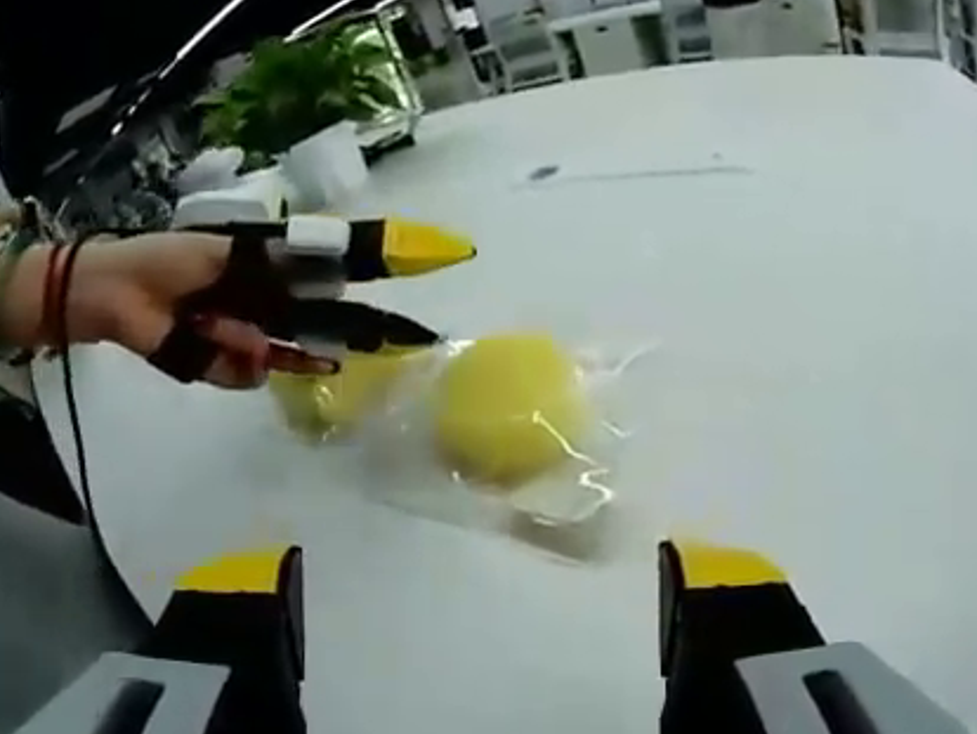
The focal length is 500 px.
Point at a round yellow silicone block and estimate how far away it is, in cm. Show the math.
Location: (510, 400)
Endpoints: (436, 430), (580, 385)
Span in pixels = sqrt((580 - 436)^2 + (430 - 385)^2) = 151 px
Actual span ≈ 7.9 cm
Depth = focal length * actual span / span in pixels = 500 * 7.9 / 151 = 26.2 cm
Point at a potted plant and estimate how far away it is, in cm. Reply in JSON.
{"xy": [300, 97], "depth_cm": 72.6}
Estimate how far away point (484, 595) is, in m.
0.203
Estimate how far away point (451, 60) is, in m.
4.857
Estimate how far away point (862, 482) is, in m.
0.167
